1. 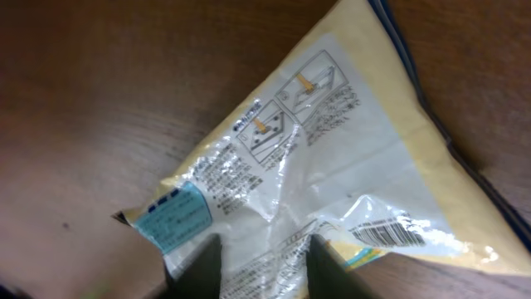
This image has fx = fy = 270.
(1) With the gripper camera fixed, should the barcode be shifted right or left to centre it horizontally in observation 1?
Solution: left
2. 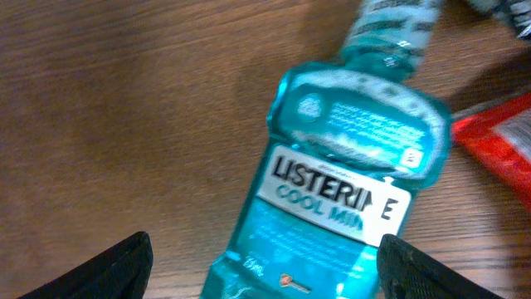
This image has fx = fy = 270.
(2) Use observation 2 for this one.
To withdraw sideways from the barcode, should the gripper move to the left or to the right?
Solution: left
